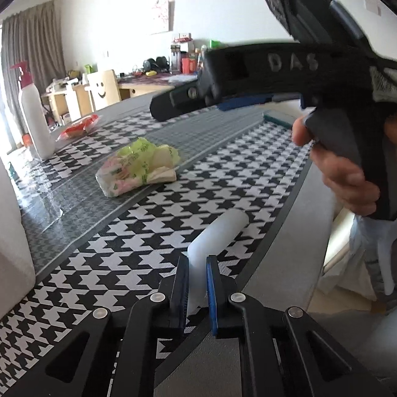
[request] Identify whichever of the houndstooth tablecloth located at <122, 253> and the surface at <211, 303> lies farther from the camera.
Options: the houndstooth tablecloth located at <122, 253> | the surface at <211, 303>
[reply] the houndstooth tablecloth located at <122, 253>
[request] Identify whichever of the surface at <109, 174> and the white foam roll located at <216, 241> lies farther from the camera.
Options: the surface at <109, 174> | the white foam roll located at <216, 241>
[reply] the surface at <109, 174>
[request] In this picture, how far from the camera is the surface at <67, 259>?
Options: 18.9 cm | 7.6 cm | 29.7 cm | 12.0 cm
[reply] 12.0 cm
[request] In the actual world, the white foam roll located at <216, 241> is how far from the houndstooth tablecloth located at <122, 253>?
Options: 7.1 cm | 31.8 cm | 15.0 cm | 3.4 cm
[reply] 7.1 cm
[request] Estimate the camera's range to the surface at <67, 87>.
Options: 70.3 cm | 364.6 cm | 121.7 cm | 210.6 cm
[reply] 121.7 cm
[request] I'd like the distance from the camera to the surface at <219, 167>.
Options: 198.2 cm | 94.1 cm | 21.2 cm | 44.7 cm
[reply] 21.2 cm
